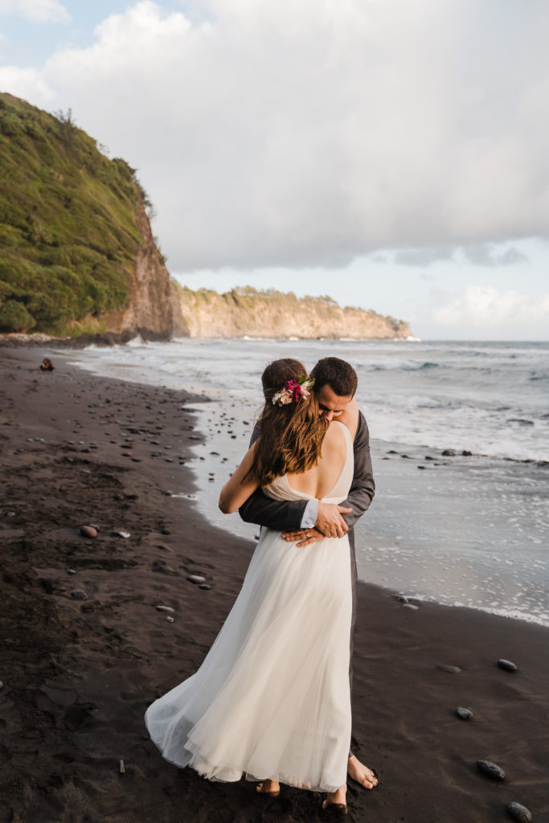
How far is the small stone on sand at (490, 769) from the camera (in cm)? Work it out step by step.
Opposite edges: (475, 763), (505, 777)
Physical span ≈ 16.4 cm
Apparent span = √((505 - 475)² + (777 - 763)²) = 33 px
Focal length ≈ 550 px
Distance = focal length · physical span / apparent span = 550 · 16.4 / 33 = 273.3 cm
